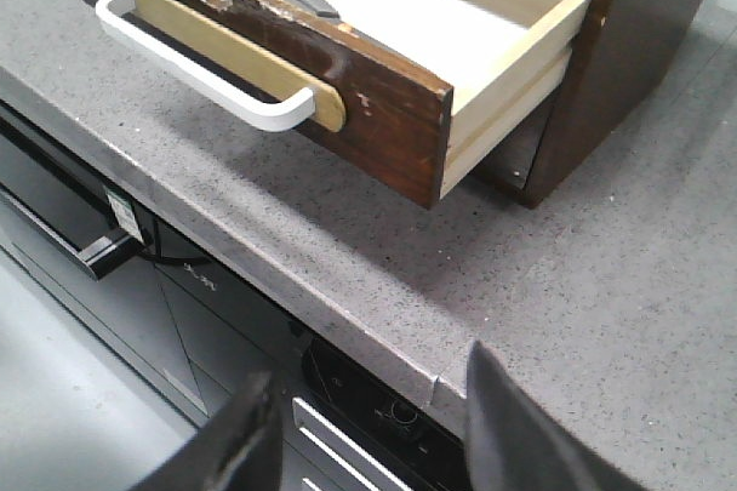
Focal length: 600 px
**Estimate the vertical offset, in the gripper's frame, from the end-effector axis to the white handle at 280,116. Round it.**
Shift 3 cm up to line up.

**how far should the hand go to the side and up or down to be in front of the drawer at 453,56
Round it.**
5 cm to the right and 5 cm up to line up with the drawer at 453,56.

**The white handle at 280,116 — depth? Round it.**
About 31 cm.

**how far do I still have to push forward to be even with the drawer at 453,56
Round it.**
Close to 32 cm.

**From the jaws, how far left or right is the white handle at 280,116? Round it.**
5 cm to the left to line up with the white handle at 280,116.

